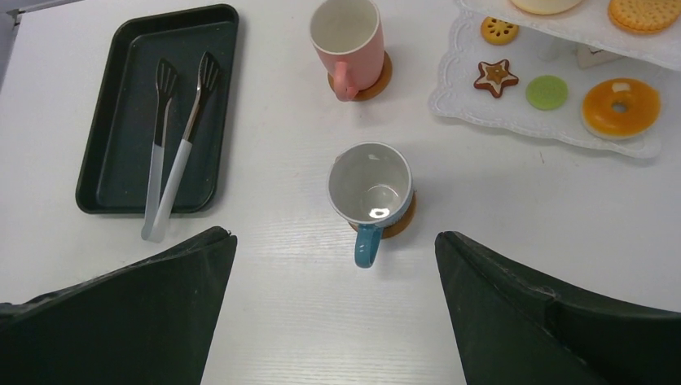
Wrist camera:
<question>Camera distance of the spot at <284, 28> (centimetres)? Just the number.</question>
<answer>54.0</answer>
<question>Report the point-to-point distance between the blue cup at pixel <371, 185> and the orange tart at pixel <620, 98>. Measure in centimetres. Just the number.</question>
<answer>27.9</answer>
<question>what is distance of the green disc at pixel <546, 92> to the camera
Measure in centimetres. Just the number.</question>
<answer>41.4</answer>
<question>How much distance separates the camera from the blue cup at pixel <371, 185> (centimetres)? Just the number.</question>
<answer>42.3</answer>
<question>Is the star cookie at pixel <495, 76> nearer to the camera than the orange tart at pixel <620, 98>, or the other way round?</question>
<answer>orange tart</answer>
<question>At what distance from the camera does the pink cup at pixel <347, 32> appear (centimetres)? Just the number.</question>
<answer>40.7</answer>
